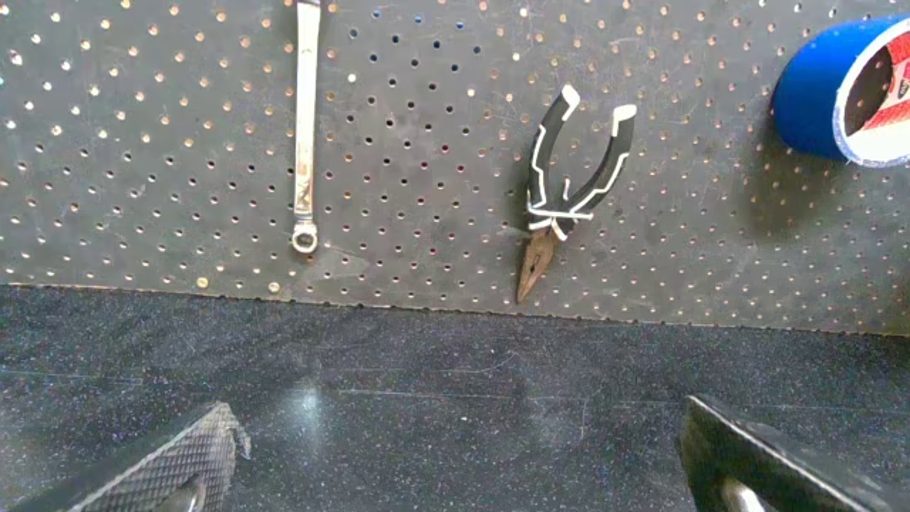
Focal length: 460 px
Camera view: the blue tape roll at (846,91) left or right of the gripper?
Pretty sure it's right.
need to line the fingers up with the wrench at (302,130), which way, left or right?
The answer is left.
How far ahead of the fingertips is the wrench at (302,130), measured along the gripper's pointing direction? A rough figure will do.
Looks like 0.23 metres.
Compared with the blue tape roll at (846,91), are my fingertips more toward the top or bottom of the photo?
The fingertips are nearer the bottom of the photo than the blue tape roll at (846,91).
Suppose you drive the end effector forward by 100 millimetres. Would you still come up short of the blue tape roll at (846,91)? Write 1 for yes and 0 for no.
1
